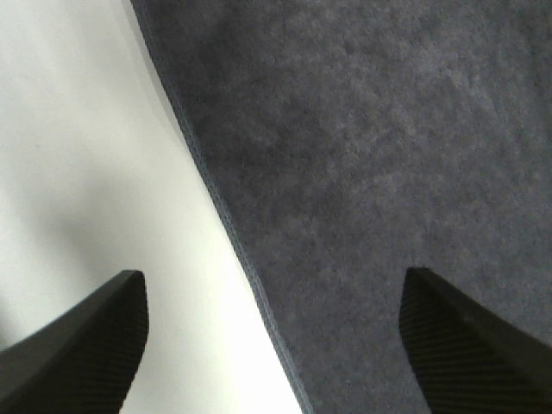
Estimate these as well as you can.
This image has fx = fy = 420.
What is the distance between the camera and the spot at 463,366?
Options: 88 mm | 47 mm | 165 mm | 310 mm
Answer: 88 mm
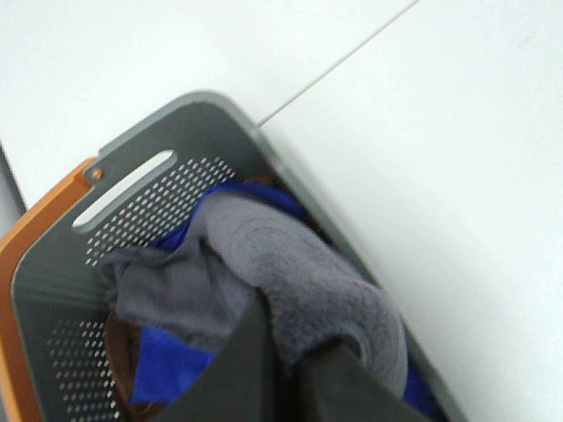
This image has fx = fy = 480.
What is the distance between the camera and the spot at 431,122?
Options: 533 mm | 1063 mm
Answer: 533 mm
